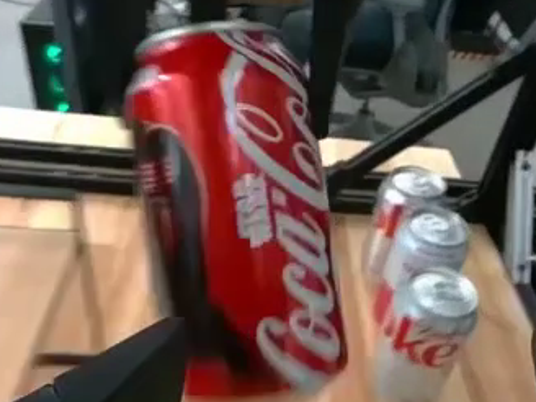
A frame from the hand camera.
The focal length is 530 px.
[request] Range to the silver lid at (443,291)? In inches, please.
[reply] 16.8 in
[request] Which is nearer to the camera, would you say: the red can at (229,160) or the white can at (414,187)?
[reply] the red can
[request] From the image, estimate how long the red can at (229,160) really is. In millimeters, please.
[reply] 114 mm
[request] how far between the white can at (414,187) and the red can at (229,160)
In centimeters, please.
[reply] 38.8 cm
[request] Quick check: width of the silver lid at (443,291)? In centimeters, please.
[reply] 5.1 cm
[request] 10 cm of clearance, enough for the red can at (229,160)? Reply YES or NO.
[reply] YES
